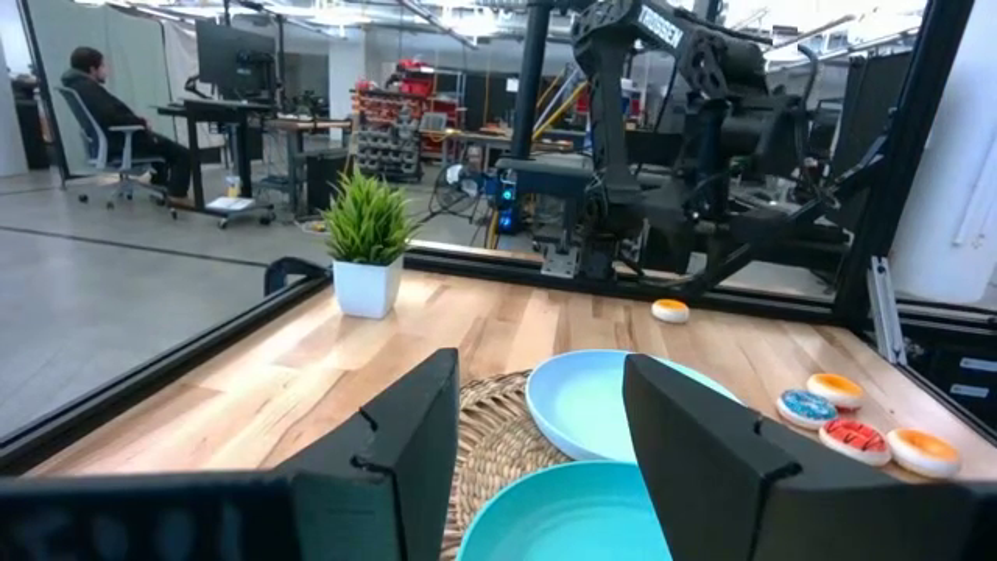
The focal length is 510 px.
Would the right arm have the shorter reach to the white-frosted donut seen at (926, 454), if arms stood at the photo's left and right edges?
Yes.
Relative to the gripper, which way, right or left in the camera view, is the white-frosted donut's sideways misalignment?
Right.
